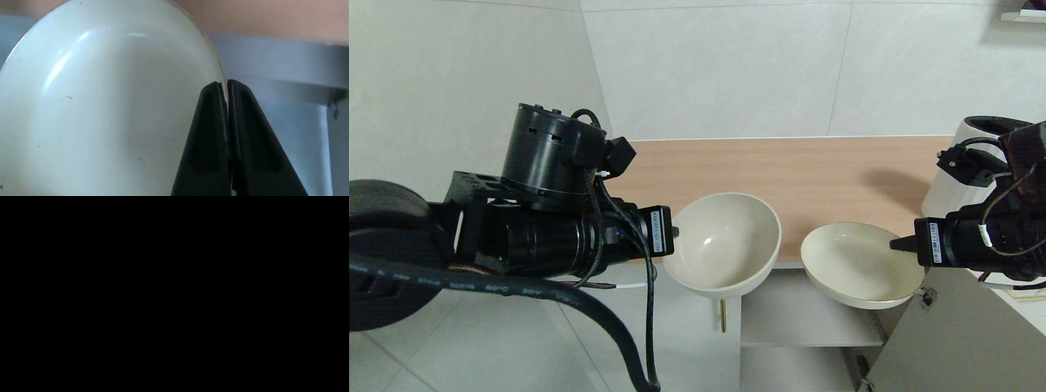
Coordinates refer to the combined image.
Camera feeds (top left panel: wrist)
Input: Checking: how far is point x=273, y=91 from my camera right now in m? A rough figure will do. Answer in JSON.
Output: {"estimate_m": 0.82}
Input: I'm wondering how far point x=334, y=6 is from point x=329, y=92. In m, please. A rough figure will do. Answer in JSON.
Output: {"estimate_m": 0.64}
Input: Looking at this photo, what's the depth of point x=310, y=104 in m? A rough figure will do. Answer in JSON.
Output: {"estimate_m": 0.78}
